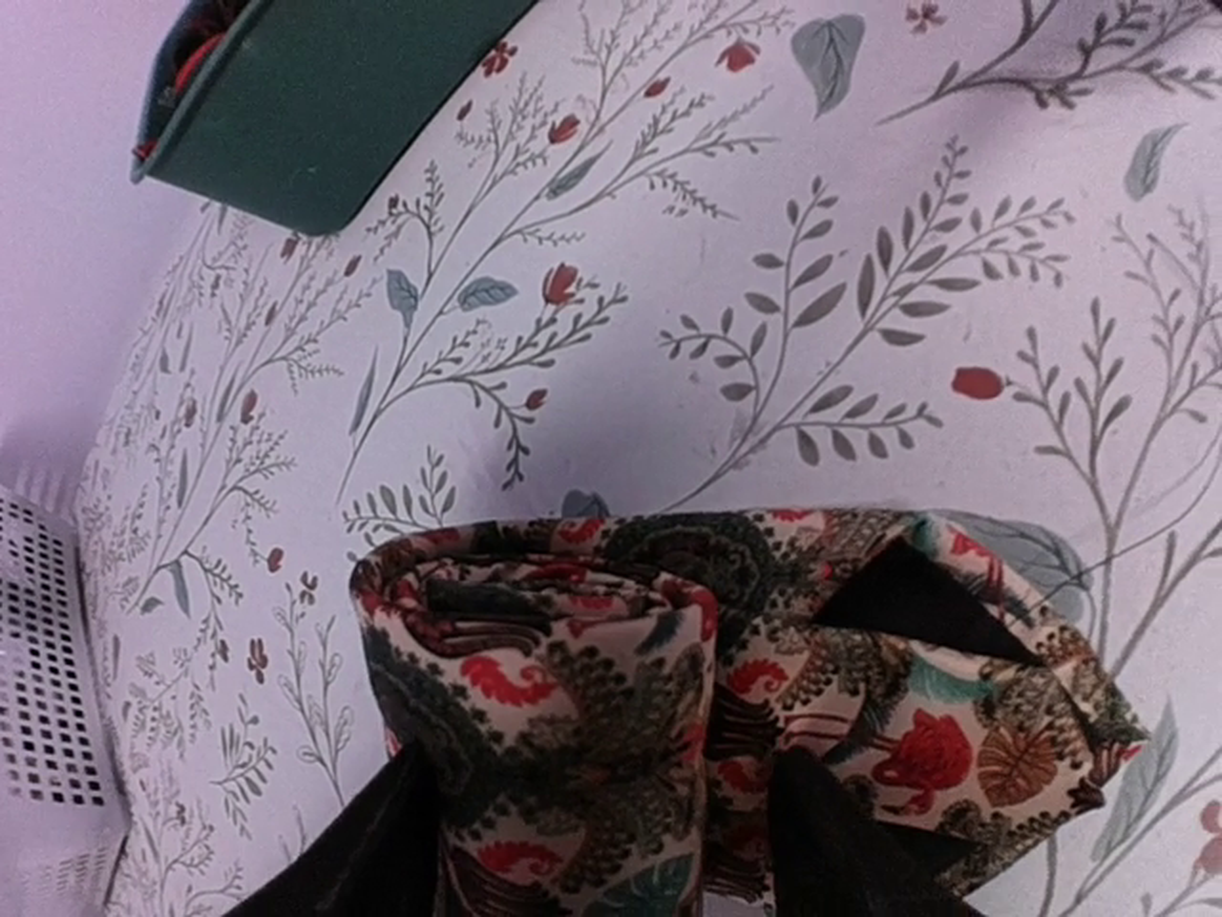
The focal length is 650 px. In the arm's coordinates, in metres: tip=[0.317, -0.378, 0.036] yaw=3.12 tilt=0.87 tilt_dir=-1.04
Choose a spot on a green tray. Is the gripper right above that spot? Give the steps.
Green tray: pixel (294, 119)
Going straight down, the gripper lands at: (607, 779)
Gap right in the image ≈ -0.110 m
Gap up in the image ≈ 0.179 m
Image right, in the arm's axes = (cos(yaw), sin(yaw)) = (cos(3.12), sin(3.12)) = (-1.000, 0.022)
Image up, in the arm's axes = (-sin(yaw), cos(yaw)) = (-0.022, -1.000)
Move = gap right · image right + gap up · image up = -0.110 · (-1.000, 0.022) + 0.179 · (-0.022, -1.000) = (0.106, -0.181) m
New position = tip + move = (0.317, -0.378) + (0.106, -0.181) = (0.423, -0.559) m
Distance to move = √(0.106² + (-0.181)²) = 0.210 m
Lined up (within 0.02 m)? 0.210 ≥ 0.02, so no
